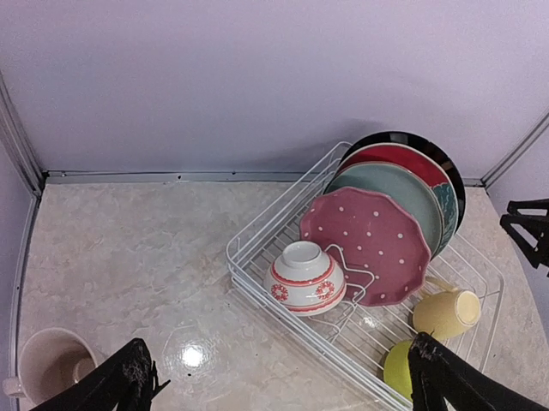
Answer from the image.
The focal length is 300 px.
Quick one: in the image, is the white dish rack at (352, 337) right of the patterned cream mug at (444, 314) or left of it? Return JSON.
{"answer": "left"}
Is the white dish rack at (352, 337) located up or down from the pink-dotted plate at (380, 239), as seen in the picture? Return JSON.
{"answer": "down"}
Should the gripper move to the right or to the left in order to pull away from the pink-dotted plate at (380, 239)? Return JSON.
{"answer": "left"}
